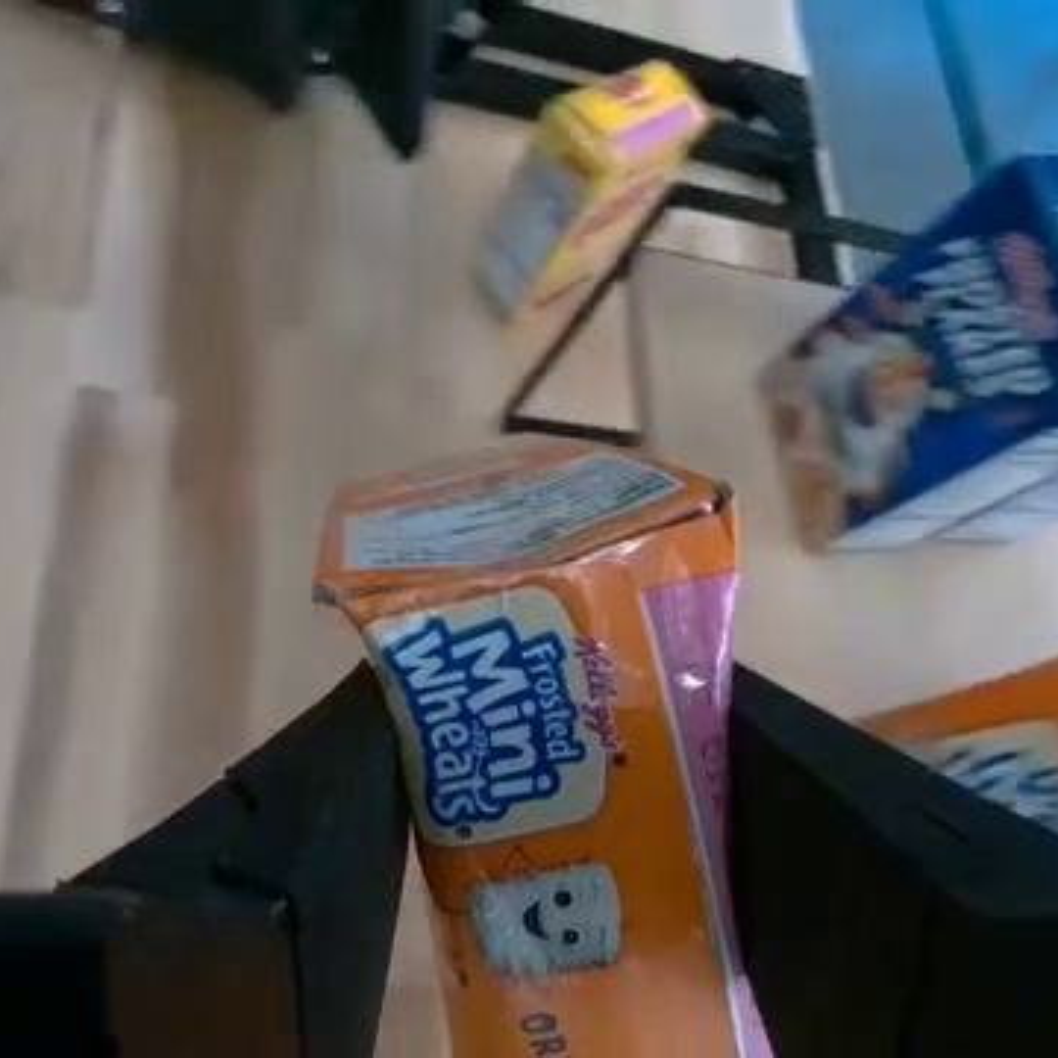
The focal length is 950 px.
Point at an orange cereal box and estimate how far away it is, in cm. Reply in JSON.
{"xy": [527, 574], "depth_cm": 8.6}
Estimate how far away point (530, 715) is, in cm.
8.7
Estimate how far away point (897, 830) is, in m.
0.065
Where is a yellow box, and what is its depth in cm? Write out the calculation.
Pixel: (618, 130)
Opposite edges: (504, 316), (658, 62)
Span in the image = sqrt((658 - 504)**2 + (316 - 62)**2) = 297 px
True span ~ 14.2 cm
Distance from the camera = focal length * true span / span in the image = 950 * 14.2 / 297 = 45.4 cm
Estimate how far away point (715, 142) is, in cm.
61.2
